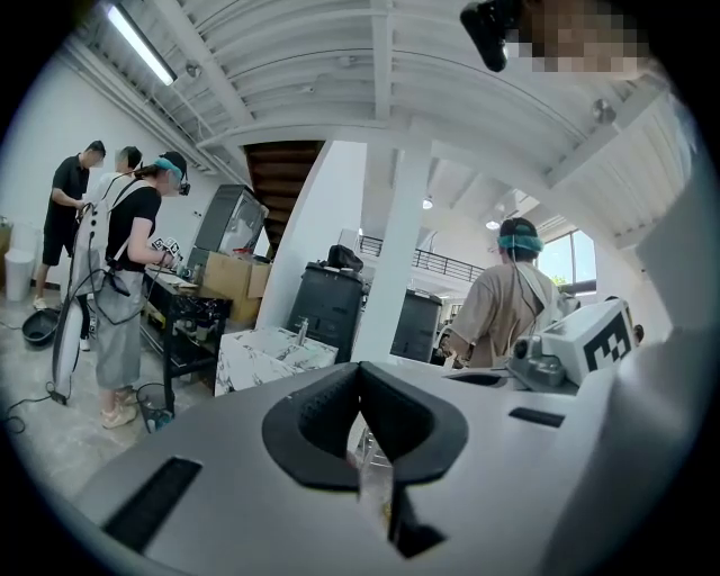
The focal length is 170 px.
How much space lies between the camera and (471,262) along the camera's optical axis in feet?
19.37

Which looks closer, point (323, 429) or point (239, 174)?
point (323, 429)

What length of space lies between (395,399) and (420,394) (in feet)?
0.04

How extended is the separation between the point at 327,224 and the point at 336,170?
0.67m

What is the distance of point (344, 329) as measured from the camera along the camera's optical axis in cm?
133.9

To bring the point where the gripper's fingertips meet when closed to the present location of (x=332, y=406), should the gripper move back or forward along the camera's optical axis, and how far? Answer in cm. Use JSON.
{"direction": "back", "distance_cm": 3.3}

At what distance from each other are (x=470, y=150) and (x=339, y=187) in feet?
5.15

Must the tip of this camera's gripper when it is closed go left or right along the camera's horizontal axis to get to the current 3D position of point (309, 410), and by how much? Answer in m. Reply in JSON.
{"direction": "left", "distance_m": 0.029}

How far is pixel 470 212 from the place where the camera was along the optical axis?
5.19 meters

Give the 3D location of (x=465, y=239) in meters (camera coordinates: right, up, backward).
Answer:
(4.180, 1.761, -5.880)

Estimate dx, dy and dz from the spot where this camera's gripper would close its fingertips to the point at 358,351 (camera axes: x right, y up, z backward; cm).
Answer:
(-0.7, -35.5, -87.0)

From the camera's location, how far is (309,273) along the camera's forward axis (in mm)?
1393

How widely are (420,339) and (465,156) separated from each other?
69.34 inches

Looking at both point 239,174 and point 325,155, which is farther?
point 239,174

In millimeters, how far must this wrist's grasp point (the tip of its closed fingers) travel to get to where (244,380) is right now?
747

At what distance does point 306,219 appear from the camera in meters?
1.51

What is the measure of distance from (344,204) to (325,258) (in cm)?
92.9

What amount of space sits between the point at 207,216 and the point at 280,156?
1194 millimetres

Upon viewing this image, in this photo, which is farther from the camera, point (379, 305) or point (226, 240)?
point (226, 240)

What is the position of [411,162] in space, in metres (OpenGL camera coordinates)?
(0.410, 0.942, -1.118)

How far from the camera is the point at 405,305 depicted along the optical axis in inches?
55.40

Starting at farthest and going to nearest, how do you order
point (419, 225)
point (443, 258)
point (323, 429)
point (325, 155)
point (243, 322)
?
point (443, 258)
point (325, 155)
point (243, 322)
point (419, 225)
point (323, 429)

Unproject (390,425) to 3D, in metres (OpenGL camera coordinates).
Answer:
(0.017, -0.075, -0.074)

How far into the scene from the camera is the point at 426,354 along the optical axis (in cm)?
136.0

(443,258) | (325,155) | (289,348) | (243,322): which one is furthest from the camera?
(443,258)

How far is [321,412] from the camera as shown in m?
0.07

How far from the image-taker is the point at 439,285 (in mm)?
5992
